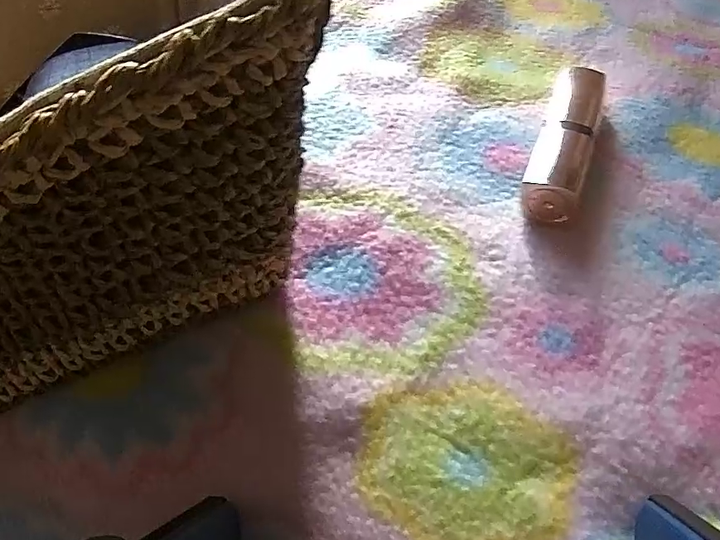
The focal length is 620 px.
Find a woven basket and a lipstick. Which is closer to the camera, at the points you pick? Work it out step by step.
Woven basket: at (47, 218), depth: about 10.0 cm
Lipstick: at (565, 147), depth: about 19.0 cm
Compare the depths: 10.0 < 19.0
Closer to the camera: woven basket
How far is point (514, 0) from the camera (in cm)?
26.8
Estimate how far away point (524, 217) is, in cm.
19.5
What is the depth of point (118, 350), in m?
0.159
